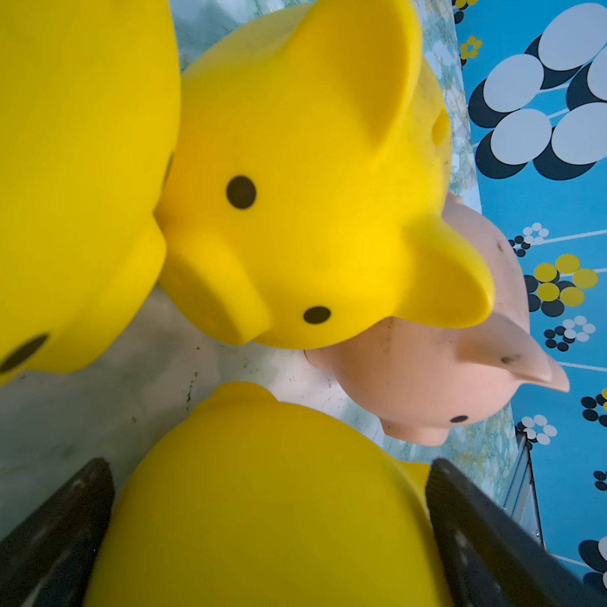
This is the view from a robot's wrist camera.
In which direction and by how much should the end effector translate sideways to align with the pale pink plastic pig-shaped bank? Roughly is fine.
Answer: 3 inches to the right.
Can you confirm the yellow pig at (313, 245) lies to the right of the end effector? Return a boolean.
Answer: True
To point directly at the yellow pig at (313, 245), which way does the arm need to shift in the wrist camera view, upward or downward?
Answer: Up.
